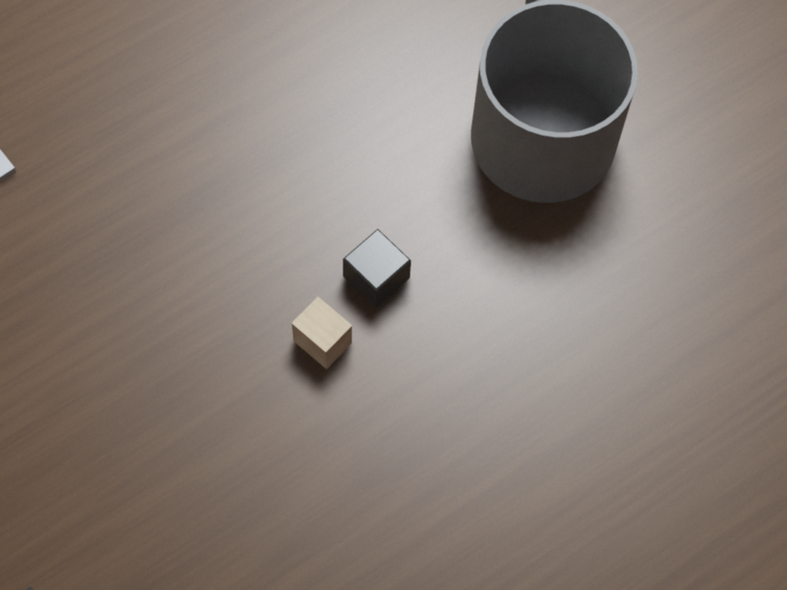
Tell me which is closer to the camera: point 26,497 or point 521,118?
point 26,497

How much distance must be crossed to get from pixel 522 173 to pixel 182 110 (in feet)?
0.695

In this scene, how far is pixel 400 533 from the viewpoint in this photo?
94.0cm

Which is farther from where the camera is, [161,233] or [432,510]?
[161,233]

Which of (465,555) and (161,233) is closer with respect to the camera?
(465,555)

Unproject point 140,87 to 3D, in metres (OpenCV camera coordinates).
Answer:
(-0.154, -0.127, 1.045)

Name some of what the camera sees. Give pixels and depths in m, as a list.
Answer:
- block (322,333): 0.956 m

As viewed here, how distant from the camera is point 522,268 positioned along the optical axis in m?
1.003

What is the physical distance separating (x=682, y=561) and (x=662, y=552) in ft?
0.038

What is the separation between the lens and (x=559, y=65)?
1.038m

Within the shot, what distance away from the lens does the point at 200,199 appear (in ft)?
3.334

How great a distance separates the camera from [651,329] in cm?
99.0

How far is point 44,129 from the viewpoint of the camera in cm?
103.2

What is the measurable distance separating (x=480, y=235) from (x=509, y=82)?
10.3 cm

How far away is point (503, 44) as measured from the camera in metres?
0.995

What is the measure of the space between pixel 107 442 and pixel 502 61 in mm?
319

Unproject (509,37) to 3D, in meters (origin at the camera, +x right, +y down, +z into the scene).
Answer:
(0.067, -0.149, 0.994)

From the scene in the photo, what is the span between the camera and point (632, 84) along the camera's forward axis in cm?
95.8
